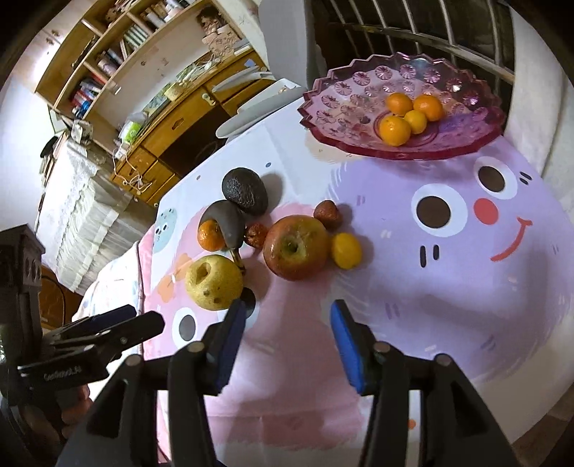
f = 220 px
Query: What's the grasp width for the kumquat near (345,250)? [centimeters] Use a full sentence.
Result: The true width of the kumquat near (345,250) is 3.1 centimeters.
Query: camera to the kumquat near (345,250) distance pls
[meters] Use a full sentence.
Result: The range from the camera to the kumquat near (345,250) is 0.200 meters.
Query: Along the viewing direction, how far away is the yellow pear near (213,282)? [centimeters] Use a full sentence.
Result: Seen from the camera, the yellow pear near (213,282) lies at a depth of 22.5 centimeters.
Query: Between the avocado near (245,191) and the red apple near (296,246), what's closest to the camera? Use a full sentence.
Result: Of the red apple near (296,246) and the avocado near (245,191), the one nearer the lens is the red apple.
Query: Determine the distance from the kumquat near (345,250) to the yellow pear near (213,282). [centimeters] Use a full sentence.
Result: The vector from the kumquat near (345,250) to the yellow pear near (213,282) has a length of 14.0 centimeters.
